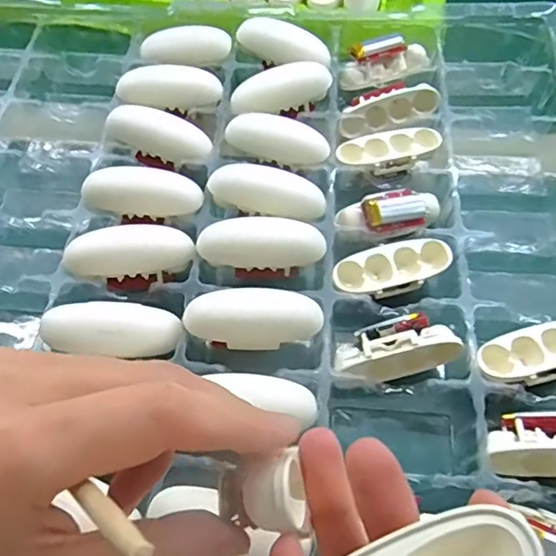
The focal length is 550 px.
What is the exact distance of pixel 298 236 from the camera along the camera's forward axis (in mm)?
294

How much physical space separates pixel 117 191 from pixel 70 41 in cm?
17.8

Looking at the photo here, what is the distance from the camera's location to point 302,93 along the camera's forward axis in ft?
1.18

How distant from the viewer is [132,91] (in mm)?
355

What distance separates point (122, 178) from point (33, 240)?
73 millimetres

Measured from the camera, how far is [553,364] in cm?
26.2

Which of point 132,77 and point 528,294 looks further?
point 132,77

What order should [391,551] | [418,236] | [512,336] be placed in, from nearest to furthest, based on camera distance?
1. [391,551]
2. [512,336]
3. [418,236]

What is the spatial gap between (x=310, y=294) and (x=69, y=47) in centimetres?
28.6

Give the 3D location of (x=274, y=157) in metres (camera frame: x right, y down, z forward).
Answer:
(-0.002, -0.075, 0.341)

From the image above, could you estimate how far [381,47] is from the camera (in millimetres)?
377

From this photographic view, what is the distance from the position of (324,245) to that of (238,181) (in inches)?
2.40

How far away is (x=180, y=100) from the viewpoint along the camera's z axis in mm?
361

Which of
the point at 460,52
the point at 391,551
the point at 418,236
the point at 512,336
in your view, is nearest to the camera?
the point at 391,551

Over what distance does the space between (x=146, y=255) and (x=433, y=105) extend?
206mm

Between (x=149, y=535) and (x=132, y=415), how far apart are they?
0.04 m

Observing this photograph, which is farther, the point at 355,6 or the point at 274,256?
the point at 355,6

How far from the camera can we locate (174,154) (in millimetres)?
334

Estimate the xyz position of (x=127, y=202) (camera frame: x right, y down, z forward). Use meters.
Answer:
(-0.086, -0.044, 0.313)

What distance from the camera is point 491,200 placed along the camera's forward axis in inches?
13.81

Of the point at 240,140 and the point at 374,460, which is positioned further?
the point at 240,140

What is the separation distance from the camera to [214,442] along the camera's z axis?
13.2 cm

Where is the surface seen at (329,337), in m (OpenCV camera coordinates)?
(0.026, 0.030, 0.274)
